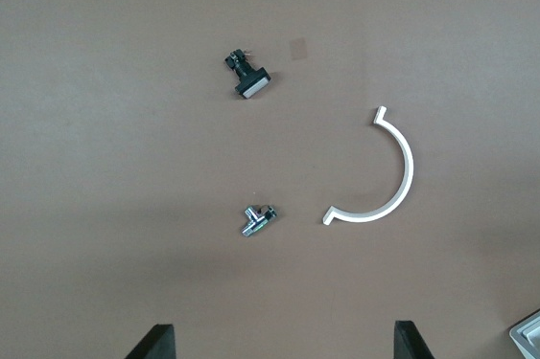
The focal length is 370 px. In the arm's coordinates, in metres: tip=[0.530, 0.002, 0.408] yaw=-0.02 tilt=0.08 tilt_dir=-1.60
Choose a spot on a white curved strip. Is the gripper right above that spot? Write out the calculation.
White curved strip: at (333, 213)
Where the gripper would land: (303, 185)
Gap right in the picture ≈ 0.044 m
Gap up in the picture ≈ -0.040 m
Picture right, in the arm's axes = (cos(yaw), sin(yaw)) = (cos(-0.02), sin(-0.02)) = (1.000, -0.020)
Picture up, in the arm's axes = (-sin(yaw), cos(yaw)) = (0.020, 1.000)
Move = gap right × picture right + gap up × picture up = 0.044 × (1.000, -0.020) + (-0.040) × (0.020, 1.000) = (0.043, -0.041) m
Target = tip + move = (0.530, 0.002) + (0.043, -0.041) = (0.573, -0.039) m
Distance to move = √(0.043² + (-0.041)²) = 0.059 m
Lined up (within 0.02 m)? 0.059 ≥ 0.02, so no
